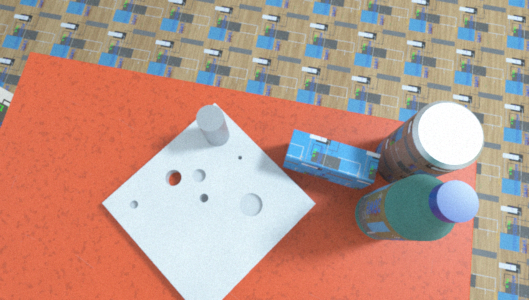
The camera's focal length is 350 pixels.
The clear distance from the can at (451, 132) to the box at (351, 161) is 1.1 cm.
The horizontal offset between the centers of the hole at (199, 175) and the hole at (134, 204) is 8.1 cm.
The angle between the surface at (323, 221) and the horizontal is 0 degrees.
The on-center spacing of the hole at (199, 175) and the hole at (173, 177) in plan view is 3.0 cm.
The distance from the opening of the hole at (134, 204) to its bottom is 0.8 cm.
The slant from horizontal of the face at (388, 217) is 90 degrees.
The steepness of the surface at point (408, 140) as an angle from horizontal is 90 degrees.
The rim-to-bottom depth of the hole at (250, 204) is 0.5 cm.
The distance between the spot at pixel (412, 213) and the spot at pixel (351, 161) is 10.3 cm.
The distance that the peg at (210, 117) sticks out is 6.4 cm.
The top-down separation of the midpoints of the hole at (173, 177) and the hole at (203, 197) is 4.4 cm.
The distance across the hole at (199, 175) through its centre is 1.6 cm.
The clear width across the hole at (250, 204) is 2.7 cm.
